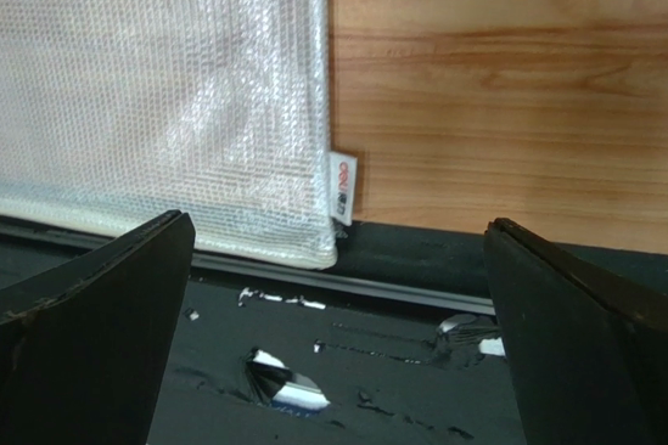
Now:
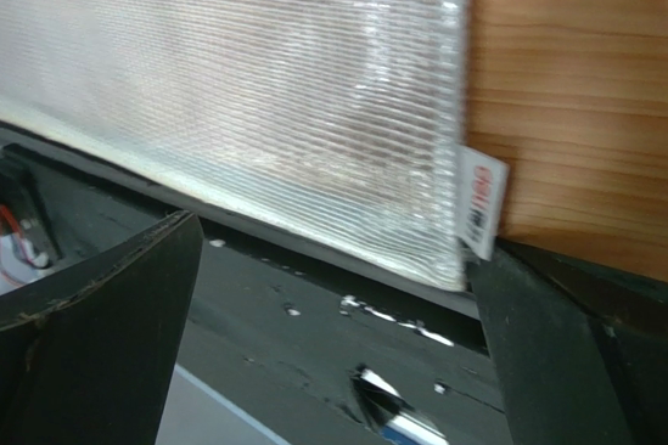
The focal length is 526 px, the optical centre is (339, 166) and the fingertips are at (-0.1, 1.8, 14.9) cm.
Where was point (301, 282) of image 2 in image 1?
[202, 287]
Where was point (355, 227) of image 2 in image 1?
[244, 230]
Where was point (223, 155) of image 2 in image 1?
[137, 188]
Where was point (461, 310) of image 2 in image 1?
[328, 286]
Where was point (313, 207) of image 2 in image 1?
[205, 220]
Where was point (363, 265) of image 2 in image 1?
[253, 261]
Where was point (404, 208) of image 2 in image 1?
[286, 205]
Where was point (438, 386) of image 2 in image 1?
[316, 346]
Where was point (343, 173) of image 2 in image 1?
[237, 186]
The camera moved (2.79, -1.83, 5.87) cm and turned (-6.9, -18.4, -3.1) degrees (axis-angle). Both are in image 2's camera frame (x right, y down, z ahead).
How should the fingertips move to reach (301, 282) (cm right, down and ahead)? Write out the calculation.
Same point in image 1: (202, 287)
Lens distortion: small
With the camera's turn undone = (202, 287) rotated by (6.9, 18.4, 3.1) degrees = (371, 216)
Disparity in x = 371 - 301 = 70 px
Pixels from centre = 371 - 339 = 32 px
Depth = (focal length · move right - pixels from centre · move ahead) / disparity = (526 · 2.79 - 32 · 5.87) / 70 = (1467.54 - 187.84) / 70 = 1279.7 / 70 = 18.3 cm
Right of the camera = (x - centre x) · depth / focal length = (301 - 339) · 18.3 / 526 = -1.3 cm
Down from the camera = (y - centre y) · depth / focal length = (282 - 166) · 18.3 / 526 = 4.0 cm
Offset = (right, down, depth) - fingertips = (-1.3, 4.0, 18.3) - (-0.1, 1.8, 14.9) = (-1.2, 2.2, 3.4) cm
Is that point where the fingertips would close? no
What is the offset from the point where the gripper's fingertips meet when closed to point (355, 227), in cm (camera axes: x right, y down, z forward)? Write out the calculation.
Same point in image 1: (244, 230)
Lens distortion: small
With the camera's turn undone = (244, 230) rotated by (6.9, 18.4, 3.1) degrees = (413, 165)
Disparity in y = 165 - 227 = -62 px
Pixels from centre = 165 - 166 = -1 px
Depth = (focal length · move down - pixels from centre · move ahead) / disparity = (526 · (-1.83) - (-1) · 5.87) / (-62) = (-962.58 - (-5.87)) / (-62) = -956.71 / (-62) = 15.4 cm
Right of the camera = (x - centre x) · depth / focal length = (355 - 339) · 15.4 / 526 = 0.5 cm
Down from the camera = (y - centre y) · depth / focal length = (227 - 166) · 15.4 / 526 = 1.8 cm
Offset = (right, down, depth) - fingertips = (0.5, 1.8, 15.4) - (-0.1, 1.8, 14.9) = (0.6, 0.0, 0.5) cm
Is that point where the fingertips would close? yes
